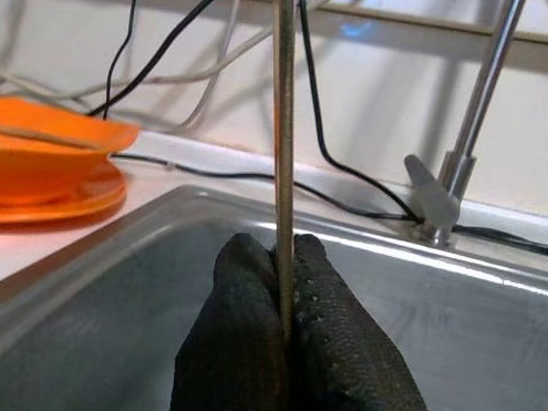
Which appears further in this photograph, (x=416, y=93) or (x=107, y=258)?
(x=416, y=93)

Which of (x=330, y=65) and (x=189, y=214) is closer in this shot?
(x=189, y=214)

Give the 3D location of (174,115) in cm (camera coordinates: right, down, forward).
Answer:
(-12.3, -11.0, 54.8)

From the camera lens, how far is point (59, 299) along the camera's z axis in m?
0.249

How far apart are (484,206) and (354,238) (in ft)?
0.530

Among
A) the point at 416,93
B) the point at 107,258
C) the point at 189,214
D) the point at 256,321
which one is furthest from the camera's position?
the point at 416,93

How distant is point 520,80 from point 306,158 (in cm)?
22.6

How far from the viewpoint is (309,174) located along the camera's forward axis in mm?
526

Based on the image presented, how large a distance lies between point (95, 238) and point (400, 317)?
11.40 inches

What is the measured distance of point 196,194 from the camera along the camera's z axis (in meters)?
0.464

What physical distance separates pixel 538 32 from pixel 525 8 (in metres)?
0.025

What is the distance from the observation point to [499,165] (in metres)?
0.484

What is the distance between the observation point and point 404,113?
1.615ft

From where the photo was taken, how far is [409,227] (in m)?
0.484

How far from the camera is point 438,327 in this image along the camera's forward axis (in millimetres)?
432

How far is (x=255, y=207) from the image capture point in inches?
18.12

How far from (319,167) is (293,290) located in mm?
460

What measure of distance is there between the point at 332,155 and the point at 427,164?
0.103m

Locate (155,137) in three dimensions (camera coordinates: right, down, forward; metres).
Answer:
(-0.148, -0.084, 0.553)

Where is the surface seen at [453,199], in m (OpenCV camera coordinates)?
(0.161, -0.005, 0.417)

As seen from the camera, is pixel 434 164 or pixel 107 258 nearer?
pixel 107 258

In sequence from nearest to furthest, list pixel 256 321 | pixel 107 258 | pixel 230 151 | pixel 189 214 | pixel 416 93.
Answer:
pixel 256 321 → pixel 107 258 → pixel 189 214 → pixel 416 93 → pixel 230 151

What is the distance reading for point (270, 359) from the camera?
61 mm
